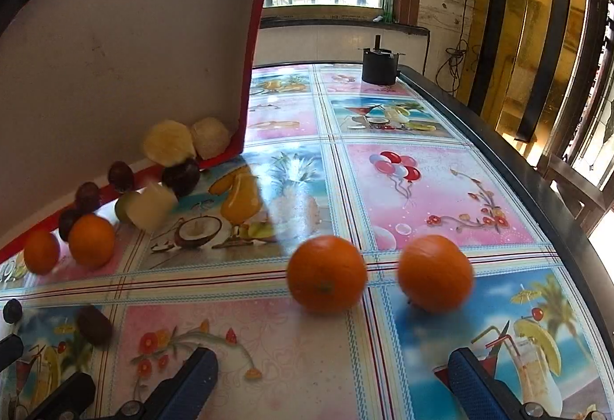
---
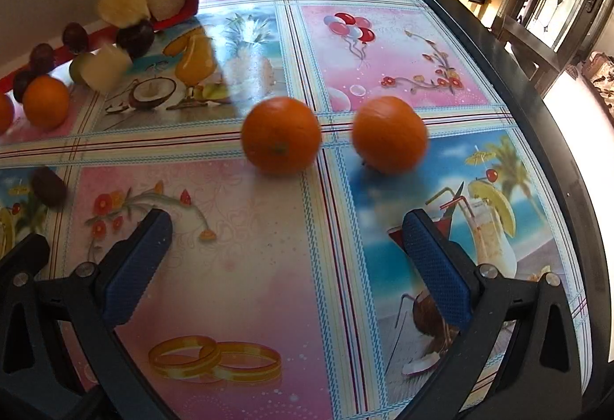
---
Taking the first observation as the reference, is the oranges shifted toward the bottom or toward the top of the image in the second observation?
Toward the top
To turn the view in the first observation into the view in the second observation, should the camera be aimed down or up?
Down
